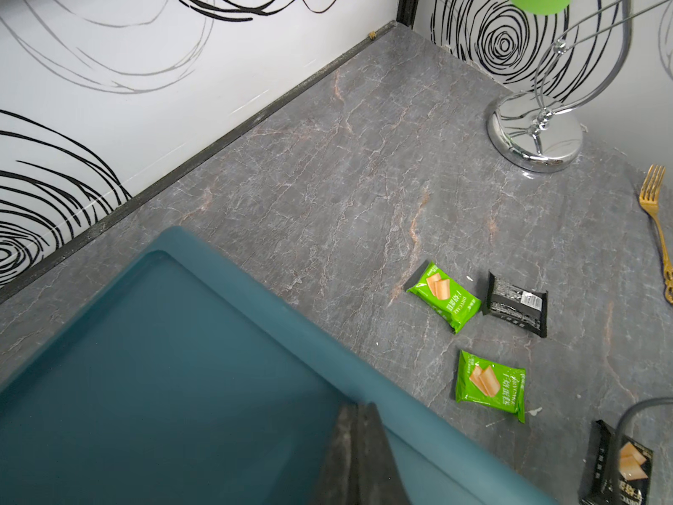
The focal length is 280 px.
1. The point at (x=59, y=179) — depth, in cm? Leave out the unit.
35.9
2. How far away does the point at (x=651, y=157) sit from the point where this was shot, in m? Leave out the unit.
0.439
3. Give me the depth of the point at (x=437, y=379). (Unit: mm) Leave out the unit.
305
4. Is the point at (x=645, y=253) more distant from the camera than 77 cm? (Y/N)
N.
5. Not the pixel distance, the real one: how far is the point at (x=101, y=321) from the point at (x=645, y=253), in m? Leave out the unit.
0.577
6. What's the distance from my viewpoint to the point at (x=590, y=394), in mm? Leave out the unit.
295
